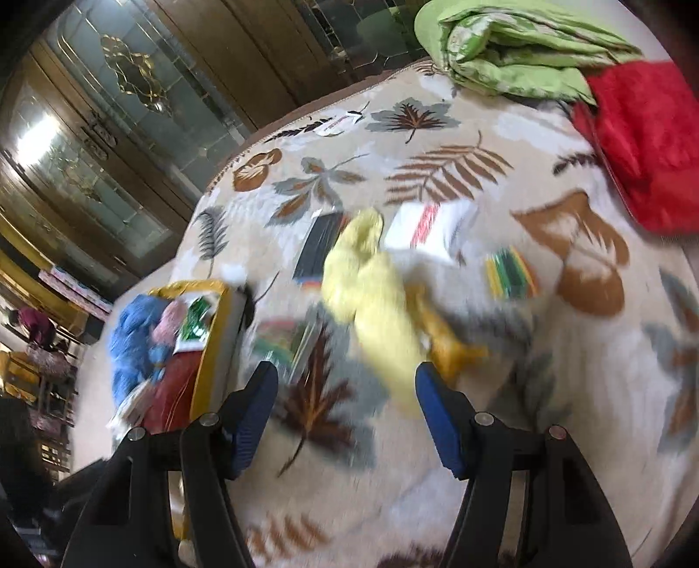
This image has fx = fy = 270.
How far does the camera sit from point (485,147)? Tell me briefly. That's 10 inches.
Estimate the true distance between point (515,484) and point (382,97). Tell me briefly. Looks like 23 inches.
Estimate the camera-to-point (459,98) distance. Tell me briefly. 12 inches, roughly.
